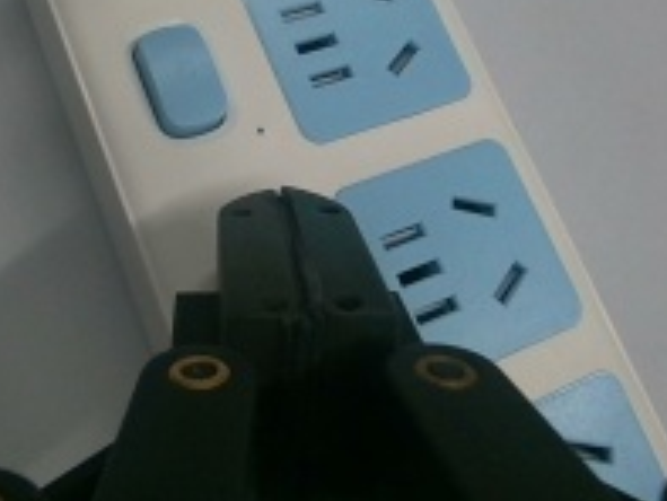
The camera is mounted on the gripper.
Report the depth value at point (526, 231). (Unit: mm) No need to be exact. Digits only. 133
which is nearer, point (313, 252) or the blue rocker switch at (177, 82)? point (313, 252)
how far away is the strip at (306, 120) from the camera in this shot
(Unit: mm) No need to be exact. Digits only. 122
